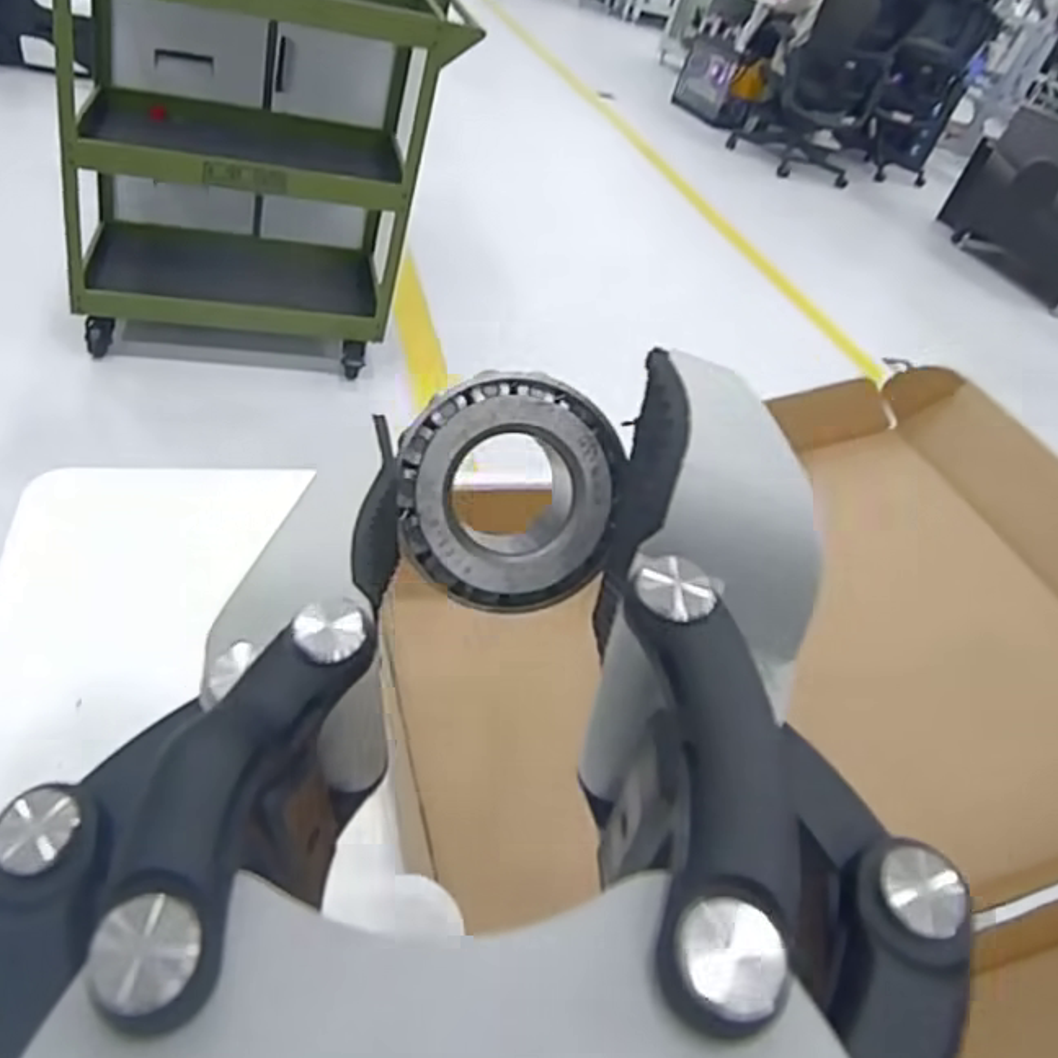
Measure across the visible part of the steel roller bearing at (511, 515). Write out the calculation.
Real size ~ 3.6 cm
Edge pixels: (511, 374), (511, 609)
Size in pixels = 609 - 374 = 235 px
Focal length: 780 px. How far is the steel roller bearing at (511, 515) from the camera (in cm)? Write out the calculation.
Distance from the camera = focal length * real size / size in pixels = 780 * 3.6 / 235 = 11.9 cm
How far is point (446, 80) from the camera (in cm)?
359.6
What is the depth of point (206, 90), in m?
1.670
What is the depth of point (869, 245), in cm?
316.5
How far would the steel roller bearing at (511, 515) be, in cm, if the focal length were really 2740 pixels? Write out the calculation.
Distance from the camera = focal length * real size / size in pixels = 2740 * 3.6 / 235 = 42.0 cm
